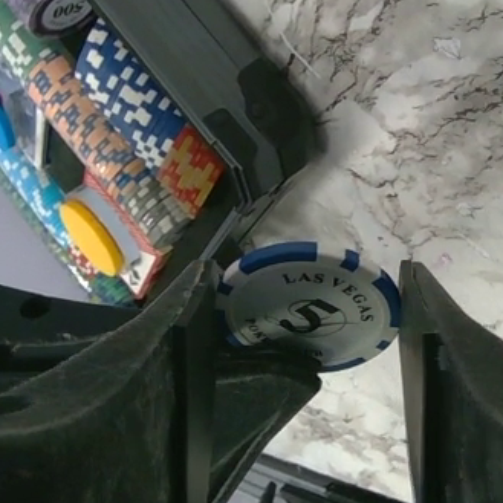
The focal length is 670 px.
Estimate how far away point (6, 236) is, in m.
0.723
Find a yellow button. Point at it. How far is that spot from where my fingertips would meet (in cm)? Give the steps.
Where the fingertips would meet: pixel (316, 274), depth ≈ 14.9 cm
Yellow button: pixel (86, 228), depth ≈ 36.8 cm
Forward = object depth - fingertip depth = 36.8 - 14.9 = 21.9 cm
Right of the fingertips ≈ -13.6 cm
Down from the fingertips ≈ 0.2 cm
Distance = sqrt(forward^2 + right^2 + down^2) = sqrt(21.9^2 + (-13.6)^2 + 0.2^2) = 25.8 cm
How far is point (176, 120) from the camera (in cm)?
27.4
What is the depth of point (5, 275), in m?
0.716
